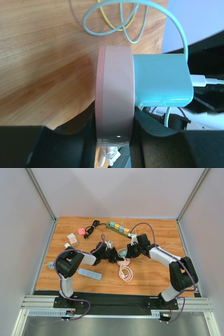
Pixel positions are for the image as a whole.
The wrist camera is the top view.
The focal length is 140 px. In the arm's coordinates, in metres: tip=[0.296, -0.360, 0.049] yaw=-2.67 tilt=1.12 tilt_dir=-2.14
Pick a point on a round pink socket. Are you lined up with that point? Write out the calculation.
Round pink socket: at (114, 88)
Going straight down, the gripper lands at: (82, 94)
Gap right in the image ≈ -0.037 m (as if seen from straight overhead; perspective puts the point's pixel right of the landing spot)
Gap up in the image ≈ 0.038 m
Image right, in the arm's axes = (cos(yaw), sin(yaw)) = (cos(-2.67), sin(-2.67)) = (-0.891, -0.454)
Image up, in the arm's axes = (-sin(yaw), cos(yaw)) = (0.454, -0.891)
Move = gap right × image right + gap up × image up = -0.037 × (-0.891, -0.454) + 0.038 × (0.454, -0.891) = (0.050, -0.017) m
Target = tip + move = (0.296, -0.360) + (0.050, -0.017) = (0.346, -0.377) m
Distance to move = √(0.050² + (-0.017)²) = 0.053 m
Lined up (within 0.02 m)? 0.053 ≥ 0.02, so no
